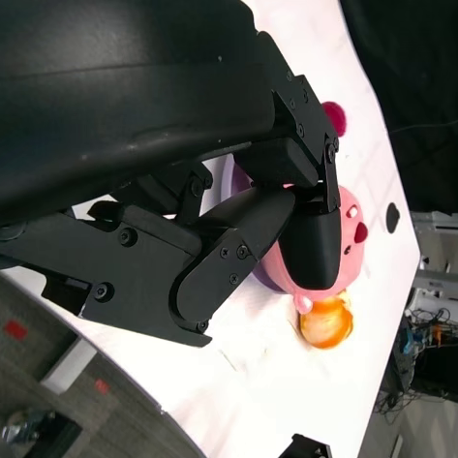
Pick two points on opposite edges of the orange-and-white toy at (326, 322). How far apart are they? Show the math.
True size: about 7.5 cm
Opposite edges: (300, 333), (351, 313)
Size in the image = sqrt((351 - 300)^2 + (333 - 313)^2) = 55 px
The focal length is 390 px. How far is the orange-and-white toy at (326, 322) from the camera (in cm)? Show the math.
Depth = focal length * true size / size in the image = 390 * 7.5 / 55 = 53.2 cm
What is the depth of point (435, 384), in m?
2.623
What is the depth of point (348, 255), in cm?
37.0
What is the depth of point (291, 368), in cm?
49.6
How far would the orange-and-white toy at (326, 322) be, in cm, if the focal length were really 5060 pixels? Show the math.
Depth = focal length * true size / size in the image = 5060 * 7.5 / 55 = 690.0 cm
